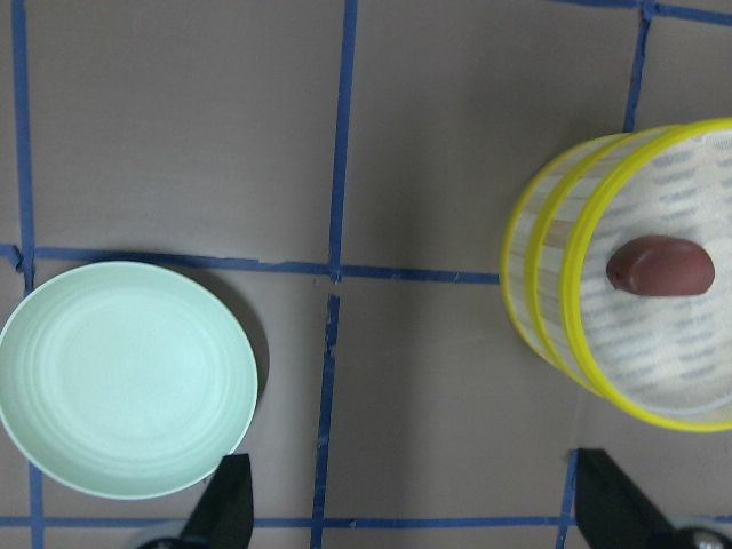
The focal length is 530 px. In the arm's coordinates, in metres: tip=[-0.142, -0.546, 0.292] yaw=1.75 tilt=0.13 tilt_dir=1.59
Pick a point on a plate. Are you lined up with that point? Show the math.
Plate: pixel (128, 366)
Where the gripper would land: (341, 298)
Gap right in the picture ≈ -0.179 m
Gap up in the picture ≈ -0.049 m
Picture right, in the arm's axes = (cos(yaw), sin(yaw)) = (cos(1.75), sin(1.75)) = (-0.178, 0.984)
Picture up, in the arm's axes = (-sin(yaw), cos(yaw)) = (-0.984, -0.178)
Move = gap right · picture right + gap up · picture up = -0.179 · (-0.178, 0.984) + (-0.049) · (-0.984, -0.178) = (0.080, -0.167) m
Target = tip + move = (-0.142, -0.546) + (0.080, -0.167) = (-0.062, -0.713) m
Distance to move = √(0.080² + (-0.167)²) = 0.185 m
Lined up (within 0.02 m)? 0.185 ≥ 0.02, so no
